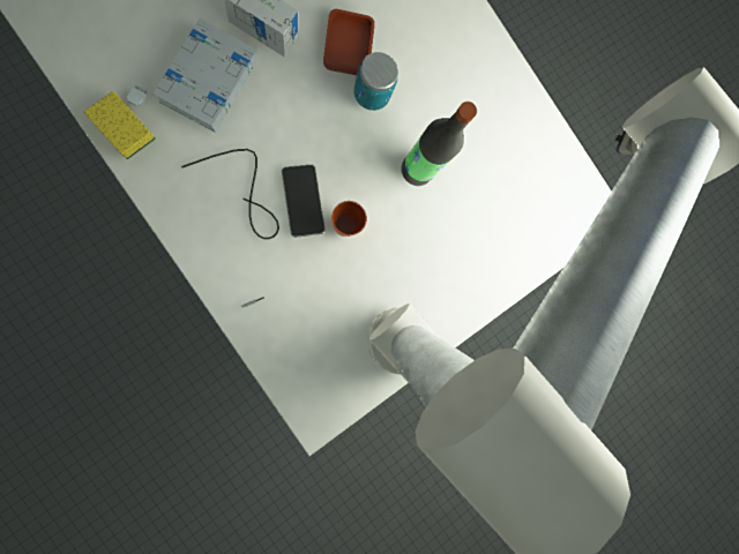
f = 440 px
Check which of the spot at (122, 491) and the phone seen at (303, 200) is farther from the camera.
[1] the phone seen at (303, 200) [2] the spot at (122, 491)
Answer: 2
Which of the tray seen at (348, 40) and the spot at (144, 349) is at the front, depth-wise?
[1] the tray seen at (348, 40) [2] the spot at (144, 349)
Answer: 1
Judge whether the spot at (561, 462) lies more than 20 centimeters away from the camera.
[1] No [2] Yes
Answer: 2
